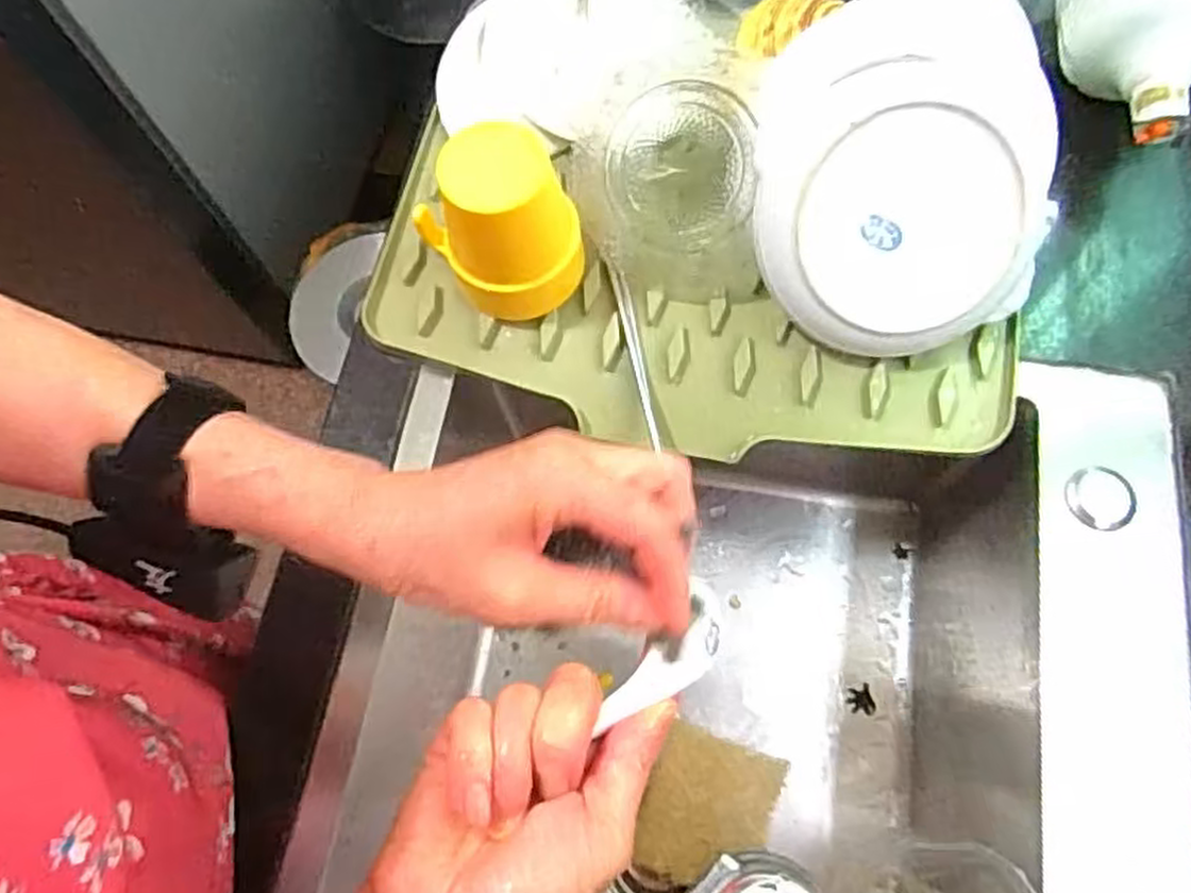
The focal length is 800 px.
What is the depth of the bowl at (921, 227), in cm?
44.9
